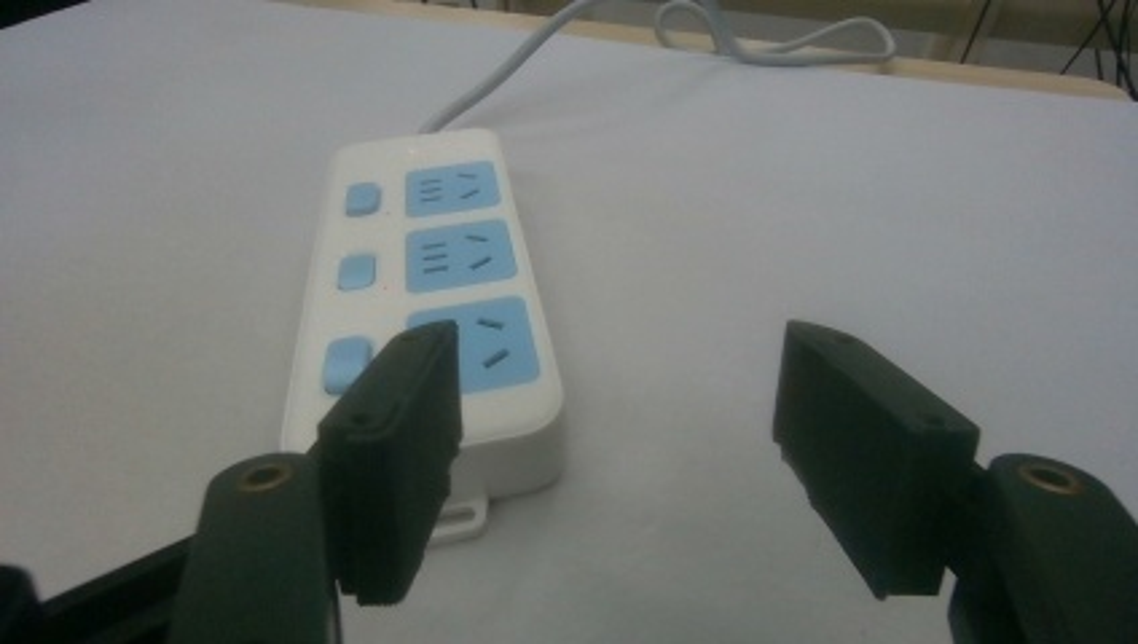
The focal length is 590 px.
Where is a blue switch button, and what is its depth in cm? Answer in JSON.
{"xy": [350, 350], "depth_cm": 16.2}
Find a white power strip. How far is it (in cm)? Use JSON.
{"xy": [420, 258], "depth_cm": 18.9}
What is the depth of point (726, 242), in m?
0.240
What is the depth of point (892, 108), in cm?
32.5
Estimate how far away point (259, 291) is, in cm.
22.6
